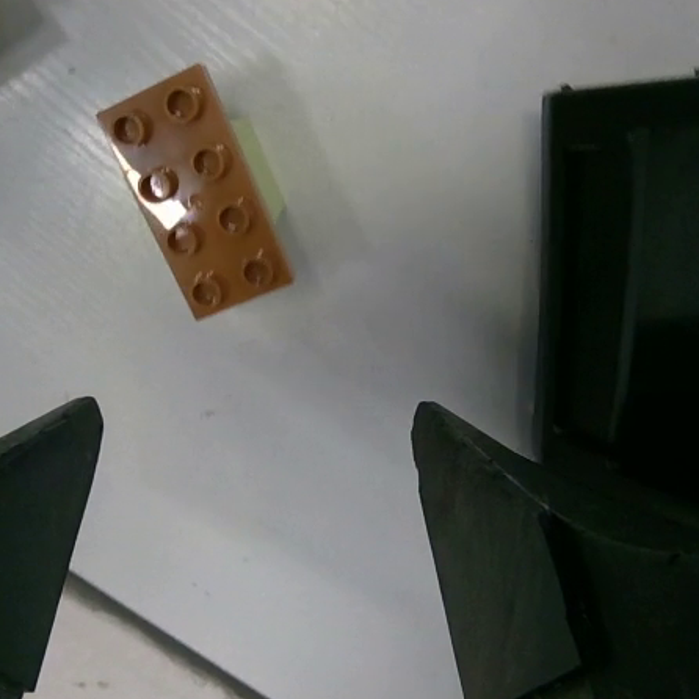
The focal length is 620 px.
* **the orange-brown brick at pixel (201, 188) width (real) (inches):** 1.2
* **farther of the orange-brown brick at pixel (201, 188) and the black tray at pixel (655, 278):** black tray
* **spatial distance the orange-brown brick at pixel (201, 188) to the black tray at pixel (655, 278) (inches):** 6.0
